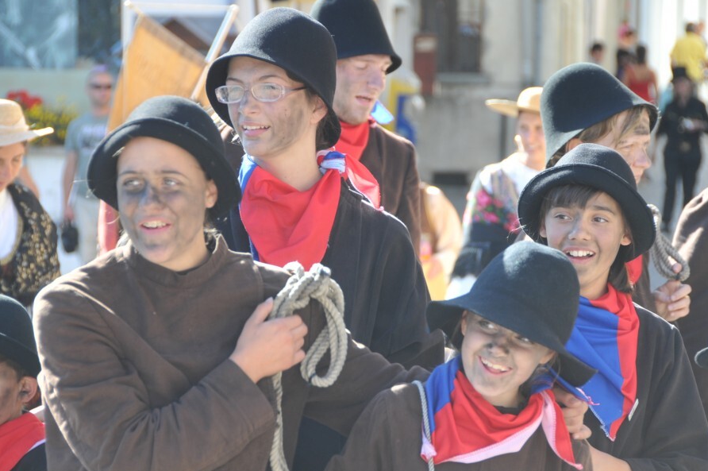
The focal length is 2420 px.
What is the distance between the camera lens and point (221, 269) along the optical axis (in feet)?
18.6

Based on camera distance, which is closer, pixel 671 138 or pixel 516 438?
pixel 516 438

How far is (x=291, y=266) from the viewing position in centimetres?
582

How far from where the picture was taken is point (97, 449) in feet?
16.9

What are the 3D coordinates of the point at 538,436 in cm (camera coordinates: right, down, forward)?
(45, 49, 586)

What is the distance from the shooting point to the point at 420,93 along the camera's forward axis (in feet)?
126

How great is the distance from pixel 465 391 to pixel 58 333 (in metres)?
1.14

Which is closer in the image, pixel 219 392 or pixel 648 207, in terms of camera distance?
pixel 219 392

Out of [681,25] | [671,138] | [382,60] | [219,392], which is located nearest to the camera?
[219,392]

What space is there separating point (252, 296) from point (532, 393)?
793mm

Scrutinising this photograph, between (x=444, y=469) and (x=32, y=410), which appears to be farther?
(x=32, y=410)

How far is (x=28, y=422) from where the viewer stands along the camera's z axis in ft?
23.9

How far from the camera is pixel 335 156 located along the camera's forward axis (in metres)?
7.17

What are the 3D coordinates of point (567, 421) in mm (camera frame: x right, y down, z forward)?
(525, 457, 5948)

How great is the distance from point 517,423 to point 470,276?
5867 millimetres

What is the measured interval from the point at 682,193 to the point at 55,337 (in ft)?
81.6

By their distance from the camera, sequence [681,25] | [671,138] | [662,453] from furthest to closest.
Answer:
[681,25]
[671,138]
[662,453]

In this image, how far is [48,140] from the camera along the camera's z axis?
2157 centimetres

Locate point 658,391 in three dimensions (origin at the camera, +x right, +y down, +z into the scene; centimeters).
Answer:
(84, 43, 666)

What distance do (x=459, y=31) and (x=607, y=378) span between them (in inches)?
1366

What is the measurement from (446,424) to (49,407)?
1.01m

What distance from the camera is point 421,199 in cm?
1162

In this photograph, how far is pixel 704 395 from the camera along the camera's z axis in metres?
9.07
